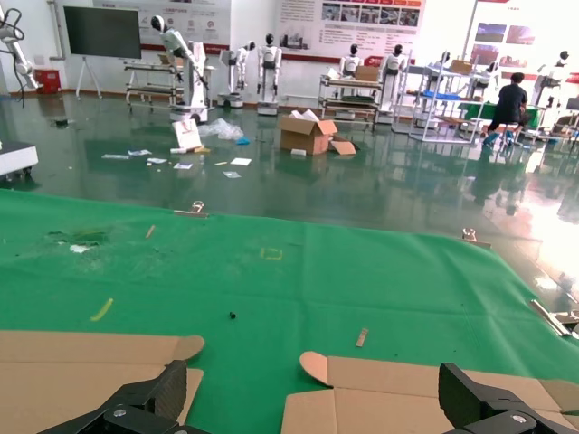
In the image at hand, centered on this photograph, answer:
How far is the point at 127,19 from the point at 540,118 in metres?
6.874

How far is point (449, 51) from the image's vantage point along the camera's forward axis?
5547 mm

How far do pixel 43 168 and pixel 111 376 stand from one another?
11.326 feet

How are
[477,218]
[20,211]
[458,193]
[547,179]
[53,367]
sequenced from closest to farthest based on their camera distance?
[53,367]
[20,211]
[477,218]
[458,193]
[547,179]

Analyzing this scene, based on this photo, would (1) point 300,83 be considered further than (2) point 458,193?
Yes

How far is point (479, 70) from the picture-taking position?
5404 millimetres

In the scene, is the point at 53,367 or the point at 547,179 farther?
the point at 547,179

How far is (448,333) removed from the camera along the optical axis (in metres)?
0.461

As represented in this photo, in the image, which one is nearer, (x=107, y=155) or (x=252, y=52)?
(x=107, y=155)

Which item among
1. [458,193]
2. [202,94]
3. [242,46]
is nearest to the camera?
[458,193]

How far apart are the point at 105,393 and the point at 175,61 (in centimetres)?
556.3

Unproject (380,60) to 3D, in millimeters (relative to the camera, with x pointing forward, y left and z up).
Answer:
(5871, -1482, 2654)

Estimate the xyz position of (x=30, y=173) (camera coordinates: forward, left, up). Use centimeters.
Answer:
(293.9, 219.0, 38.8)

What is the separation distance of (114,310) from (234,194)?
8.192 ft

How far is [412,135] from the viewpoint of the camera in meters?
5.460

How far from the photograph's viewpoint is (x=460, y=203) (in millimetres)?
3234

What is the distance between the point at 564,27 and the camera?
5.134 metres

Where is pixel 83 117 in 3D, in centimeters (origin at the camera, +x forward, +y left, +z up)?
(506.1, 299.4, 146.2)

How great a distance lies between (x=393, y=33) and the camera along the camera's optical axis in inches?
224.35

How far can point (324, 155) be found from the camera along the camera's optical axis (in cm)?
423.5

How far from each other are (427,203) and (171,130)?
3457mm

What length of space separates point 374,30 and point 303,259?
614.8 centimetres

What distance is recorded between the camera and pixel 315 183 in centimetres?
333.5
